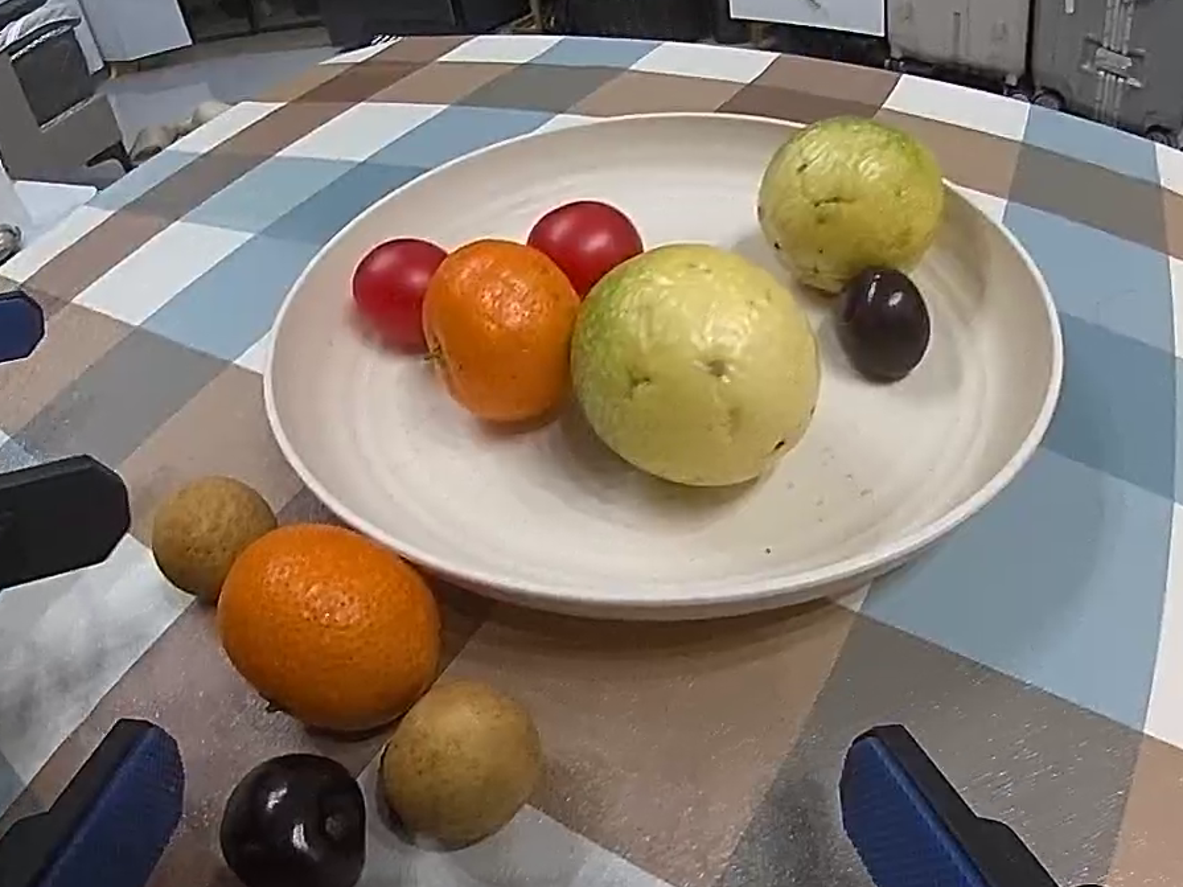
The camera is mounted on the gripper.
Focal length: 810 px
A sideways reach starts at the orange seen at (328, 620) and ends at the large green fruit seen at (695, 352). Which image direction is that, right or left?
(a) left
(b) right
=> (b) right
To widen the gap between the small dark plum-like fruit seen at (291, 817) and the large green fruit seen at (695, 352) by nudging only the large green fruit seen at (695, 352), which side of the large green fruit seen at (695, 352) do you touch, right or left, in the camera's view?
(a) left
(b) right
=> (a) left
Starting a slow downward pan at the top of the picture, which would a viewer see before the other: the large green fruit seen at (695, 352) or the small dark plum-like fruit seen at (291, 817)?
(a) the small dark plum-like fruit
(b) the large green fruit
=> (b) the large green fruit
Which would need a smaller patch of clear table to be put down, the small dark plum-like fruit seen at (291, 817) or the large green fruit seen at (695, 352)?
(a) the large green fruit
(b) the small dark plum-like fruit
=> (b) the small dark plum-like fruit
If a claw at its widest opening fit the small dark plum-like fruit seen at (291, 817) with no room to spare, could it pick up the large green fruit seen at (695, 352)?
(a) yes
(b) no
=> (b) no
